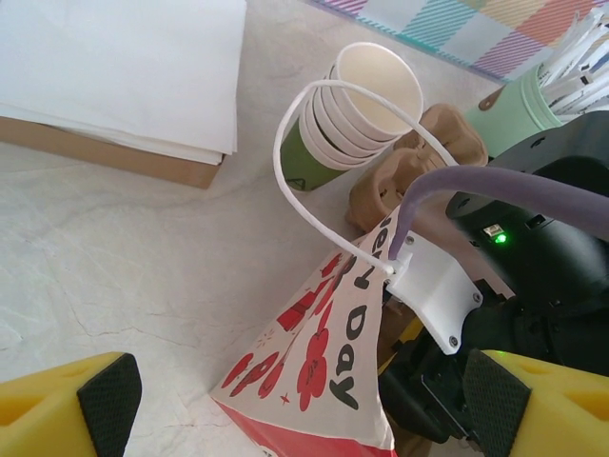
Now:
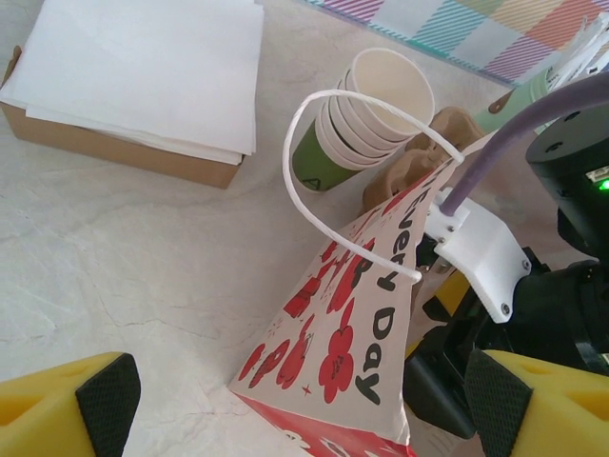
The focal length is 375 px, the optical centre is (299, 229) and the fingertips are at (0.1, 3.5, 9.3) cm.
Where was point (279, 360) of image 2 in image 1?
[265, 371]
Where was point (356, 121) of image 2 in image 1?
[341, 120]
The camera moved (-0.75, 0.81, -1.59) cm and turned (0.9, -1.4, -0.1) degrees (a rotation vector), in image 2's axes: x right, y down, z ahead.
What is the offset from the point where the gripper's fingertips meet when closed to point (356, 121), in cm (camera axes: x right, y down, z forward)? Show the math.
In image 1: (341, 120)
Lens distortion: small
Without the rotation = (341, 120) rotated by (-0.9, 1.4, 0.1) degrees = (350, 126)
Shift in x = 350 − 356 = -6 px, too small to triangulate
Estimated depth ≈ 32.1 cm
Right of the camera = (x − centre x) × depth ÷ focal length = (356 − 299) × 32.1 ÷ 375 = 4.9 cm
Down from the camera = (y − centre y) × depth ÷ focal length = (121 − 229) × 32.1 ÷ 375 = -9.2 cm
Offset = (right, down, depth) − fingertips = (4.9, -9.2, 32.1) − (0.1, 3.5, 9.3) = (4.8, -12.7, 22.8) cm
Between the fingers? no
